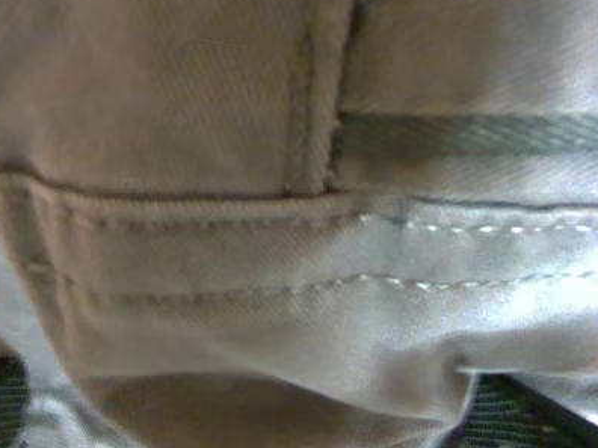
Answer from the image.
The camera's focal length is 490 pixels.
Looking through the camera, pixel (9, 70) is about 6.2 cm away.
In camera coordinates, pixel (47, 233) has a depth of 6.9 cm.
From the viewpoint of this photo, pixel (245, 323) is 7.4 cm away.
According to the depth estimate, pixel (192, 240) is 6.8 cm from the camera.
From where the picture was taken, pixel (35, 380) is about 9.1 cm away.
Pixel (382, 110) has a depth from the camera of 6.4 cm.
